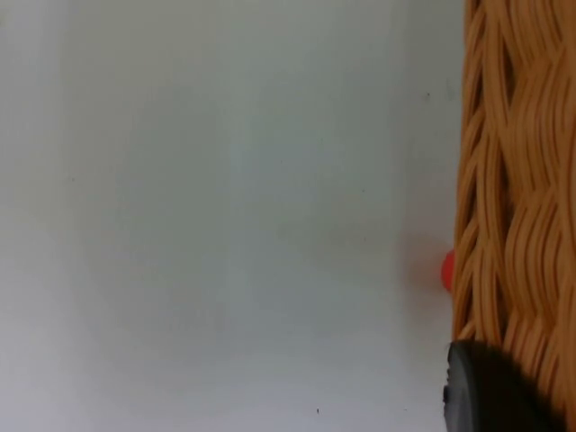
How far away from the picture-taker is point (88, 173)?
0.808ft

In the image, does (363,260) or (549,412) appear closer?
(549,412)

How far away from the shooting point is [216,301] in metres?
0.263

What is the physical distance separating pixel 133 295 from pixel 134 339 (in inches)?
0.78

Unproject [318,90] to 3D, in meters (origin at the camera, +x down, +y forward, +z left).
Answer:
(-0.070, 0.284, -0.014)

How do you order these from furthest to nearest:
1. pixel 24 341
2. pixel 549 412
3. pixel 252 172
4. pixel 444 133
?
pixel 444 133 > pixel 252 172 > pixel 24 341 > pixel 549 412

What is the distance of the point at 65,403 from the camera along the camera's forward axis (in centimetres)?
24.0

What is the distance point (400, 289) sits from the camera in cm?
29.6

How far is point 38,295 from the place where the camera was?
23.8cm

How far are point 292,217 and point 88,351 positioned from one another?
0.369ft

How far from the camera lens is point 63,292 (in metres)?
0.241

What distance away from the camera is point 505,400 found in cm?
11.6

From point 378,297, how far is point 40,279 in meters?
0.163

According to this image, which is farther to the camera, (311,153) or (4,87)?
(311,153)

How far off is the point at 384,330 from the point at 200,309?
0.325ft

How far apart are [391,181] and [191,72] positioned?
0.384 feet

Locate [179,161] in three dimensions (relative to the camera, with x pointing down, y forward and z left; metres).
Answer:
(-0.030, 0.259, 0.053)

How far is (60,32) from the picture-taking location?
0.245m

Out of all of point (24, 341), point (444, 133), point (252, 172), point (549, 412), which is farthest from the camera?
point (444, 133)

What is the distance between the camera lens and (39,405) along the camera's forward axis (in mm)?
237

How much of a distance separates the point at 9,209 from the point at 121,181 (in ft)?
0.154

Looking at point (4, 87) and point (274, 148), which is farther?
point (274, 148)

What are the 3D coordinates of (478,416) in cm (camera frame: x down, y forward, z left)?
(3.8, 11.1, -3.7)
